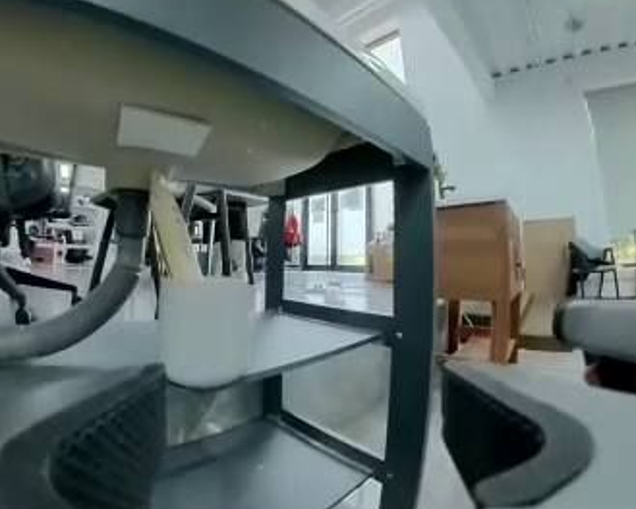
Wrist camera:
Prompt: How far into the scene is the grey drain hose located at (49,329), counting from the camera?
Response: Maybe 22.0 centimeters.

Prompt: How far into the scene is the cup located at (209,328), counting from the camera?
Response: Maybe 23.7 centimeters.

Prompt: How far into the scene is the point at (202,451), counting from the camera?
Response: Maybe 47.2 centimeters.

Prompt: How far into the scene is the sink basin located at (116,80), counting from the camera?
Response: Maybe 17.5 centimeters.

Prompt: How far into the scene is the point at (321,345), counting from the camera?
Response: Maybe 38.4 centimeters.

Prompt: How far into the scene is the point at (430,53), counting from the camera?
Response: Maybe 369.8 centimeters.

